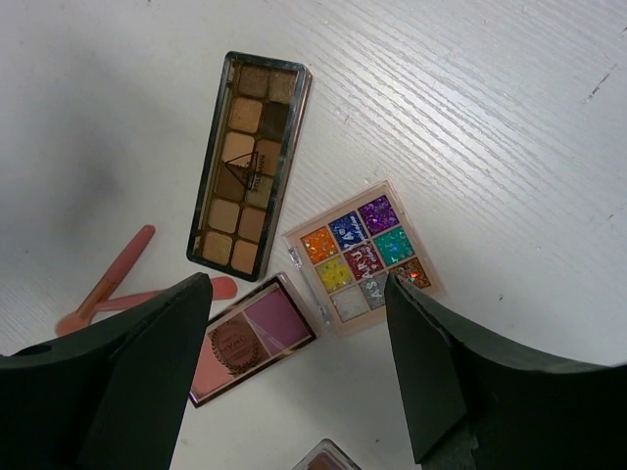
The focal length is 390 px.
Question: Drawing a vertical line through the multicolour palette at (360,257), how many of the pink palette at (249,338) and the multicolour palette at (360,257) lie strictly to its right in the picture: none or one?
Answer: None

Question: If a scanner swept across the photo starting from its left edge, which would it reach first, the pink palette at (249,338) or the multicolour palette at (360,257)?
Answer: The pink palette

